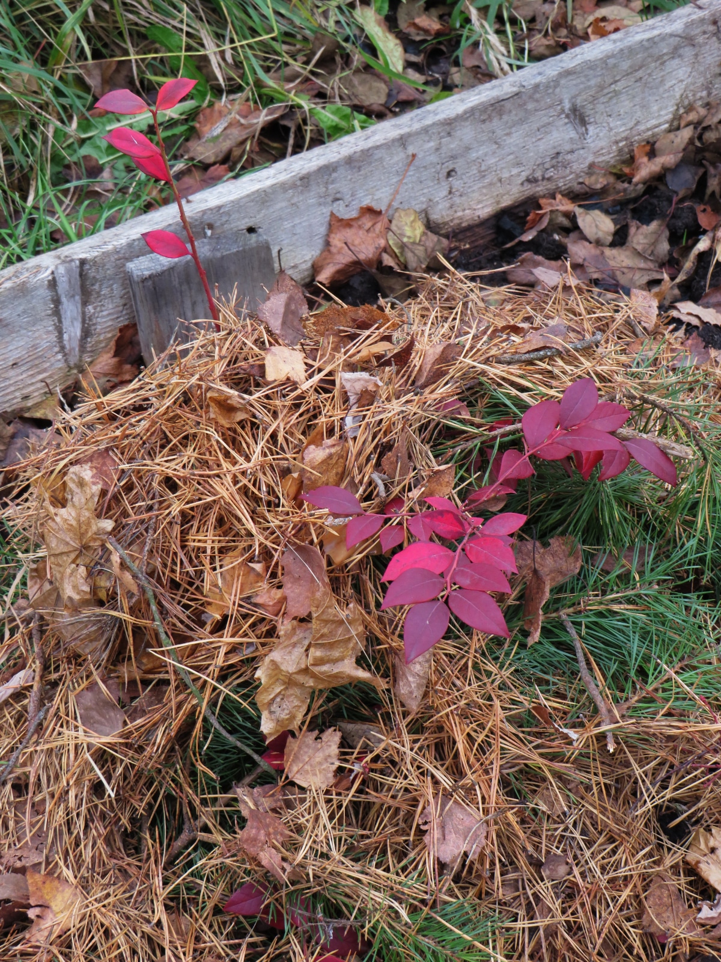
How wide do my fingers need to spread to hold the small stick on ground located at (x=590, y=682), in millimetres? Format: JSON

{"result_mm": 7}

How wide do my fingers need to spread to hold the thin branch located at (x=181, y=666), in millimetres? Format: JSON

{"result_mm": 5}

How wide do my fingers need to spread to hold the red stem located at (x=187, y=227), in millimetres? Format: JSON

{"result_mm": 3}

How wide do my fingers need to spread to hold the curled dry leaf located at (x=544, y=575), in millimetres? Format: JSON

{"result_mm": 36}

Compute the real length of the small stick on ground located at (x=590, y=682). Give it in millimetres. Format: JSON

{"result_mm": 94}

